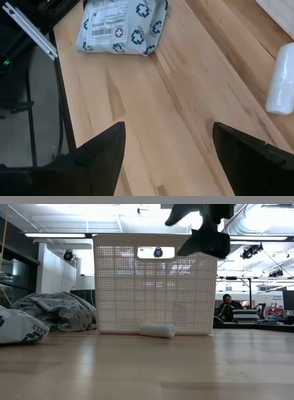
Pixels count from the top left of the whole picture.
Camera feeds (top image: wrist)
In the gripper's frame, the white tube at pixel [285, 79] sits relative to its pointing line, up or down, at 9 millimetres up.
For the fingertips to be even with the white tube at pixel [285, 79], the arm must advance 92 millimetres.
I need to move sideways to line up with the white tube at pixel [285, 79], and the move is 132 millimetres right.
